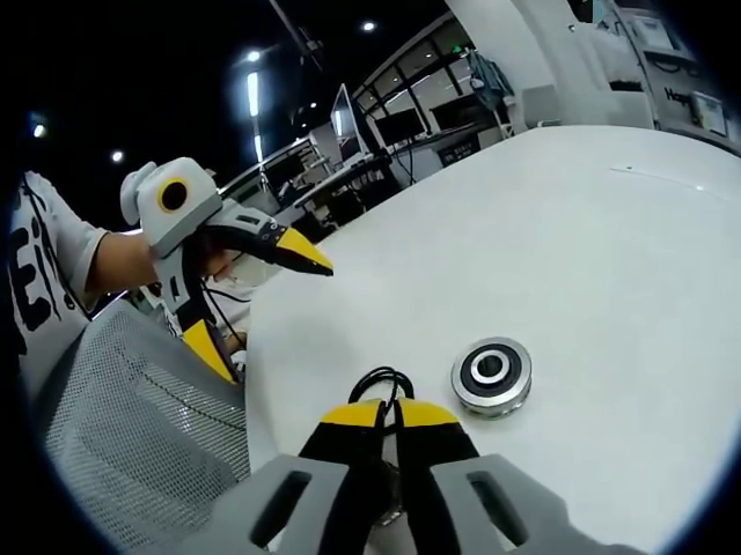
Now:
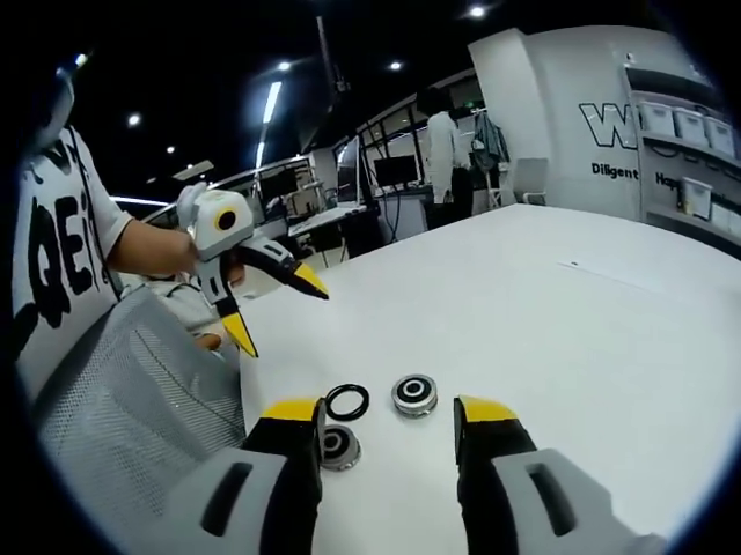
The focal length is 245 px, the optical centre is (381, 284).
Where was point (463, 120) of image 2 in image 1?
[455, 64]
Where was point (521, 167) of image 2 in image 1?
[527, 97]
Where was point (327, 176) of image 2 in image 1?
[332, 150]
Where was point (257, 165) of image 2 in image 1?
[260, 159]
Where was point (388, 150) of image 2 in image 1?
[387, 111]
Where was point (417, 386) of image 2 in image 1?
[496, 362]
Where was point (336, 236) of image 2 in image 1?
[356, 204]
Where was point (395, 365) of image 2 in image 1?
[447, 330]
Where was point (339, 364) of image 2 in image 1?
[363, 342]
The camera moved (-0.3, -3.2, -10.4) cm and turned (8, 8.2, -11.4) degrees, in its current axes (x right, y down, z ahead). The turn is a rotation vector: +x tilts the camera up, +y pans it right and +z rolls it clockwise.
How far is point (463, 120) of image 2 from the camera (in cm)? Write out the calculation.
Match in image 1: (455, 64)
Lens distortion: too large to triangulate
Depth ≈ 276.9 cm
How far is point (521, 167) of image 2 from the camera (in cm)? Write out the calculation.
Match in image 1: (527, 97)
Lens distortion: too large to triangulate
Depth ≈ 185.3 cm
